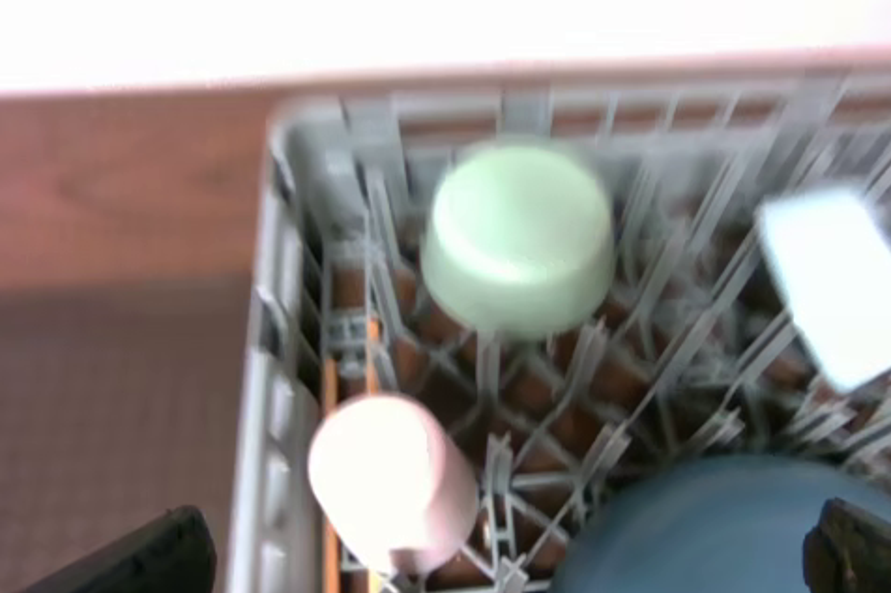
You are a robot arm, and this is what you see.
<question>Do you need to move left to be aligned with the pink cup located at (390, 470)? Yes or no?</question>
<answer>yes</answer>
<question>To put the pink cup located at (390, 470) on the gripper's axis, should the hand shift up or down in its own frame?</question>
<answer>down</answer>
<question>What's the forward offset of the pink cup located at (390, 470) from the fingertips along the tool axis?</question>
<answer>0.132 meters</answer>
